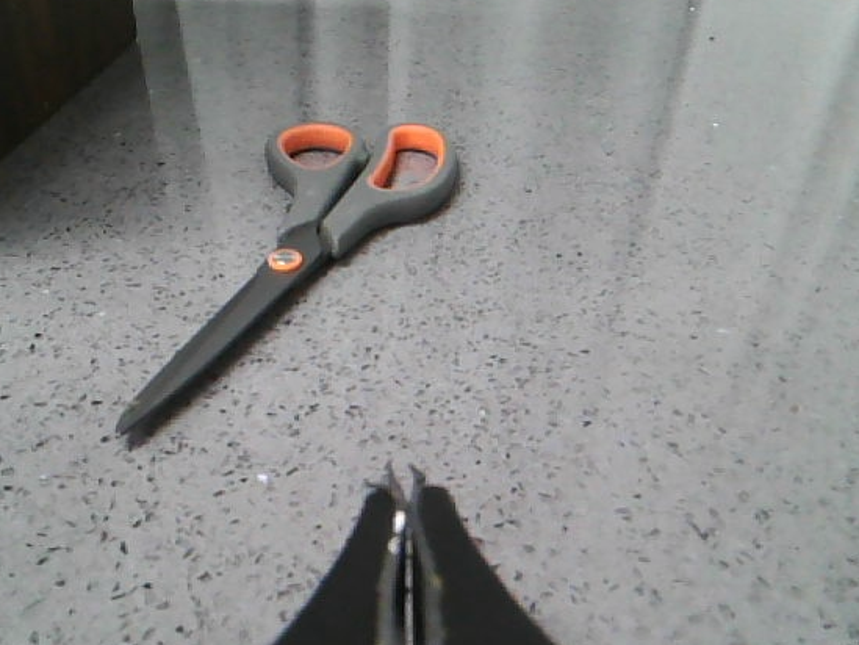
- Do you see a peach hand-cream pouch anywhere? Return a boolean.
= false
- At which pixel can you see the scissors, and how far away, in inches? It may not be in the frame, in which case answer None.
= [309, 251], 9.7 inches
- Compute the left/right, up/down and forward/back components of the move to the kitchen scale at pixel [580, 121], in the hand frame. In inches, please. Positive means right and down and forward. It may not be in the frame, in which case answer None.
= None
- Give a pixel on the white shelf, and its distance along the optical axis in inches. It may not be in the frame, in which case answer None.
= None
